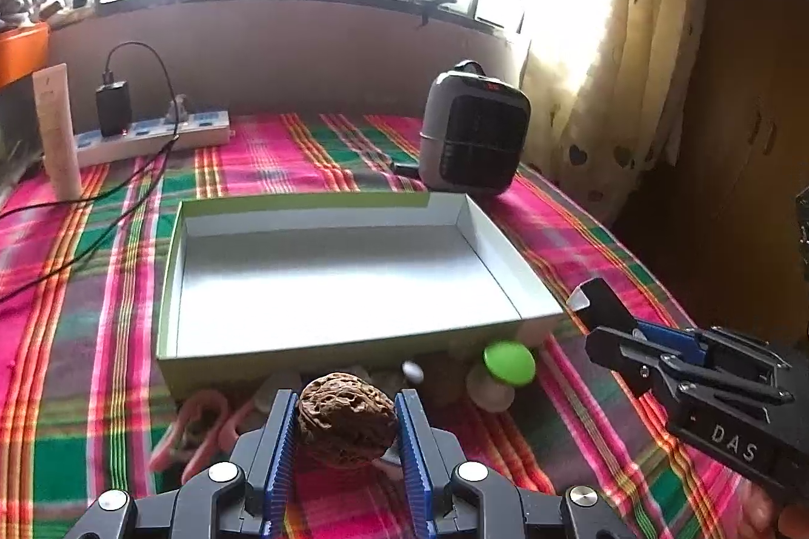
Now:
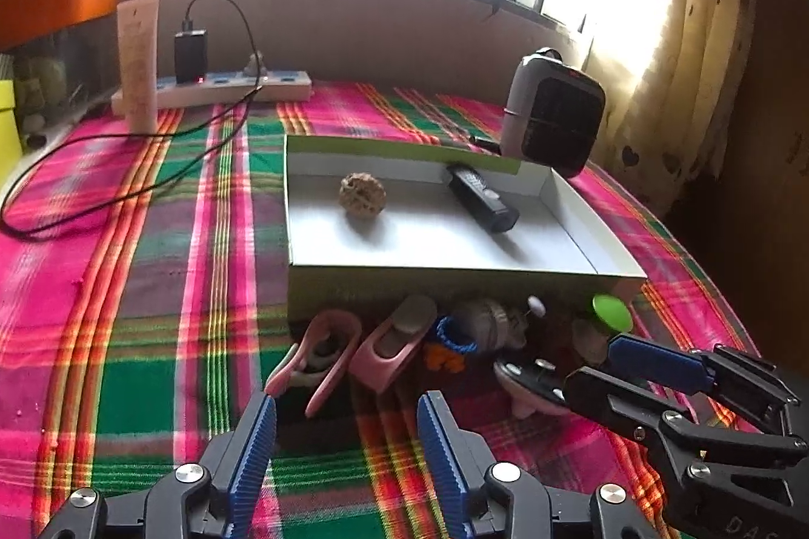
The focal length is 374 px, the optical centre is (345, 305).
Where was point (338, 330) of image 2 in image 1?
[208, 411]
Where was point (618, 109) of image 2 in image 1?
[562, 109]
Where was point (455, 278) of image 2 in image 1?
[319, 352]
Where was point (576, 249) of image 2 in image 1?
[492, 282]
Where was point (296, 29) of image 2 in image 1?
[222, 64]
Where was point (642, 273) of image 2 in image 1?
[553, 307]
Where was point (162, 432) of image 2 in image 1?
[79, 499]
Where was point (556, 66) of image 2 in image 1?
[472, 82]
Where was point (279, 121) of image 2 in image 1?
[193, 172]
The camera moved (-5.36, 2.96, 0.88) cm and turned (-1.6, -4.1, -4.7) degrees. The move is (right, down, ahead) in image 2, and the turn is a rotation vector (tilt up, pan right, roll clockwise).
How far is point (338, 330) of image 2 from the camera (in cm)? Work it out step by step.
Match in image 1: (208, 411)
Lens distortion: too large to triangulate
Estimated depth: about 16.2 cm
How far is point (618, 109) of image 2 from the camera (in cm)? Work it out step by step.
Match in image 1: (562, 109)
Lens distortion: too large to triangulate
Estimated depth: about 60.2 cm
